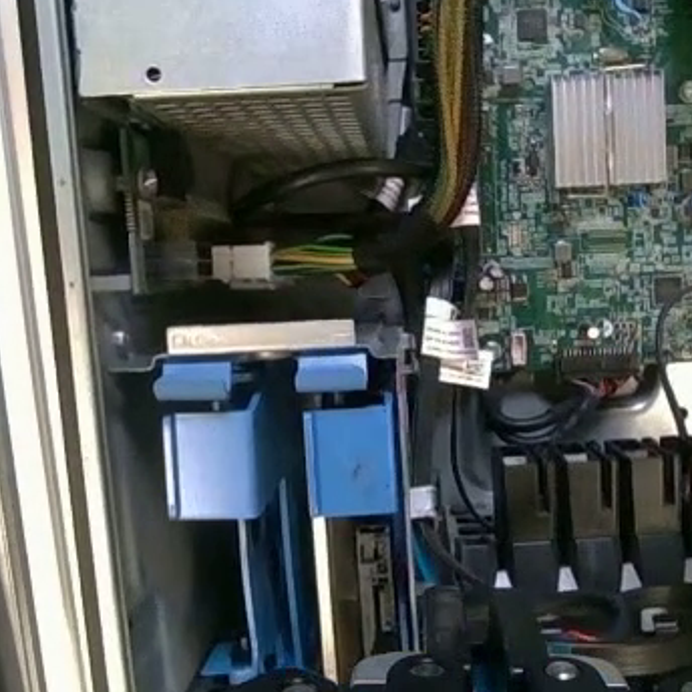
(1) To look directly at the finned silver heatsink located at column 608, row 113, should a person facing the camera head-on turn right or left?
Solution: Left.
(2) If the camera pans right, does the finned silver heatsink leave the frame later or earlier than whatever is at the centre right now?
Solution: Later.
